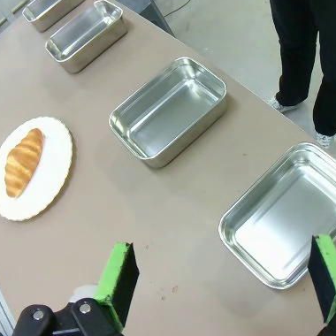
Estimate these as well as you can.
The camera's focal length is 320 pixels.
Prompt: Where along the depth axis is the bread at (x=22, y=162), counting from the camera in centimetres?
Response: 58 cm, roughly.

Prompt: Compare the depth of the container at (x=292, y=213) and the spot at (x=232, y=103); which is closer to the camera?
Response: The closer one is the container at (x=292, y=213).

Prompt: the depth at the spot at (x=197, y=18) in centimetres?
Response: The depth is 193 cm.

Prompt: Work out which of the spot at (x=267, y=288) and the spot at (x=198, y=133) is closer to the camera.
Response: The spot at (x=267, y=288) is the nearer one.

